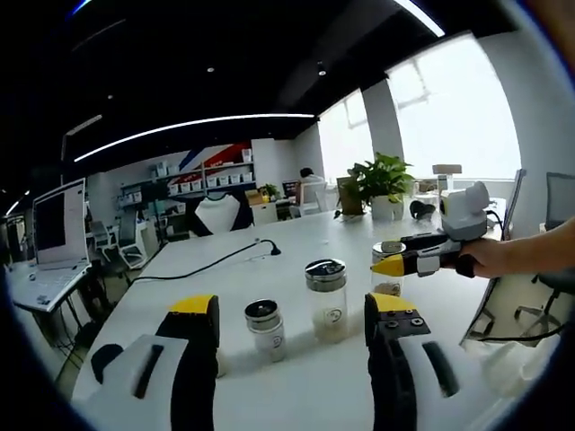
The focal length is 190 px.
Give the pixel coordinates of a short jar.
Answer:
[264,328]

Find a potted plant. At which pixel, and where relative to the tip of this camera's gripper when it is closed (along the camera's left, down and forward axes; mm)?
[384, 184], offset (-461, -197, 750)

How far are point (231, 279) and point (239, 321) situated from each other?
19.3 centimetres

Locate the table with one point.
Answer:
[296,385]

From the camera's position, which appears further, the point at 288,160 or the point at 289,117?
the point at 288,160

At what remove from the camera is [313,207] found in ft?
8.47

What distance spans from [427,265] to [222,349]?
318 millimetres

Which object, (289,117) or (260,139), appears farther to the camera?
(260,139)

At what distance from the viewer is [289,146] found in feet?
18.16

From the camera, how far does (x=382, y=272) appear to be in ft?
0.74

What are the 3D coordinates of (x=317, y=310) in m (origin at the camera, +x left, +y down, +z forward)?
(-0.031, 0.127, 0.223)

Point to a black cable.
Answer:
(211,264)

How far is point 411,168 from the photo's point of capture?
2250mm

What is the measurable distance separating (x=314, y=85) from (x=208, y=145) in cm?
347.1

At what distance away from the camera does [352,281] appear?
39.7cm

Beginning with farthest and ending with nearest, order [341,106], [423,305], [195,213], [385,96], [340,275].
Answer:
[341,106], [385,96], [195,213], [423,305], [340,275]

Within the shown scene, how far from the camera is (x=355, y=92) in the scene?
2.77 m

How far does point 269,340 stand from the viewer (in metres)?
0.19

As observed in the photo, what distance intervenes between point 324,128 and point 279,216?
7.720ft

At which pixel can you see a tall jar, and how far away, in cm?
(326,296), 21.3 cm

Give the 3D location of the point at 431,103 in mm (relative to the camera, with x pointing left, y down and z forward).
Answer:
(-1779, -1413, 1632)

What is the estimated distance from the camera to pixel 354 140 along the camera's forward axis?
10.686 feet
